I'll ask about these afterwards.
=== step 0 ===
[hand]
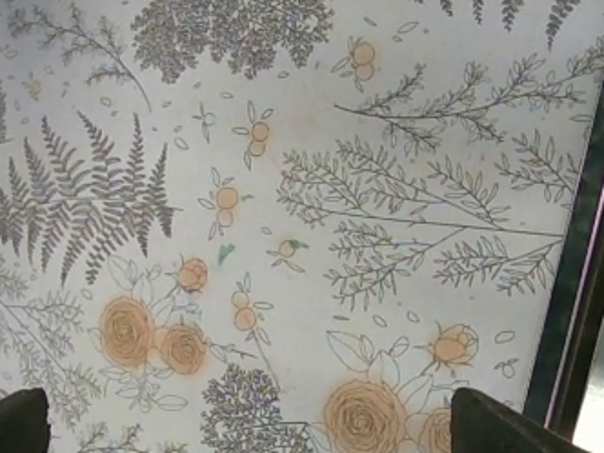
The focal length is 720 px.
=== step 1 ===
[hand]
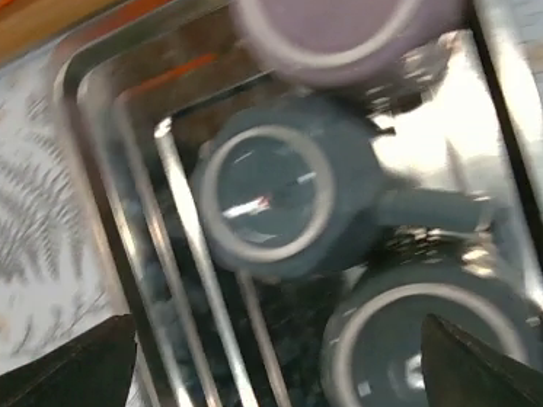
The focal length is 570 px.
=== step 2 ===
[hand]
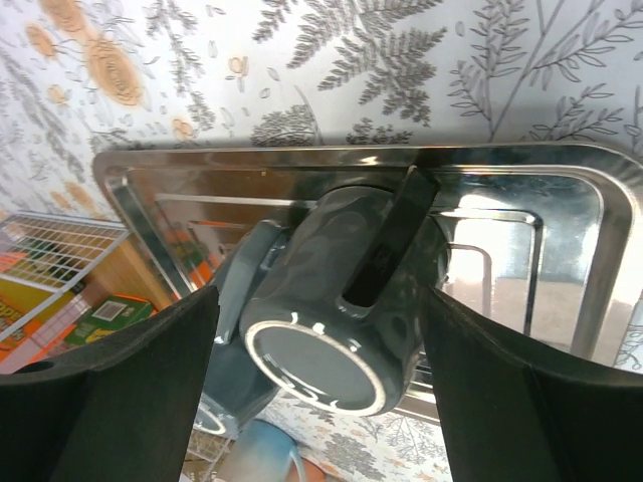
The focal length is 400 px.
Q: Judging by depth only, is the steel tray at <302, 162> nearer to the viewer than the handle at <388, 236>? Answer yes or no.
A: No
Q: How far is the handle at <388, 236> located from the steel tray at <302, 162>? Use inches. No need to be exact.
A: Roughly 3 inches
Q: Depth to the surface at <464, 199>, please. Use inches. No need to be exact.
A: Roughly 8 inches
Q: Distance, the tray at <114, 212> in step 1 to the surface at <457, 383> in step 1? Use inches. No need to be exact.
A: Roughly 11 inches
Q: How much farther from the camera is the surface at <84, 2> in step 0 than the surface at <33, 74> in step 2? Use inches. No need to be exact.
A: 6 inches
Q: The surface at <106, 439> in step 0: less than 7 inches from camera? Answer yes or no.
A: No
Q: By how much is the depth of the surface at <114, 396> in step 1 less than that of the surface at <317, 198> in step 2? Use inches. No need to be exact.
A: 4 inches
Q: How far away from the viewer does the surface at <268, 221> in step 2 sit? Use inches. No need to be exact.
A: Roughly 9 inches
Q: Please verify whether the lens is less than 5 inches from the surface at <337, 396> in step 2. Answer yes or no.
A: No
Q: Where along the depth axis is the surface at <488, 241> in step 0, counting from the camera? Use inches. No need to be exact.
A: Roughly 12 inches
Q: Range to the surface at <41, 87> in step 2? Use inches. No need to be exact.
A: Roughly 11 inches
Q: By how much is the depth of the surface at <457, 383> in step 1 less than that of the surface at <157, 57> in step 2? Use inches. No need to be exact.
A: 4 inches
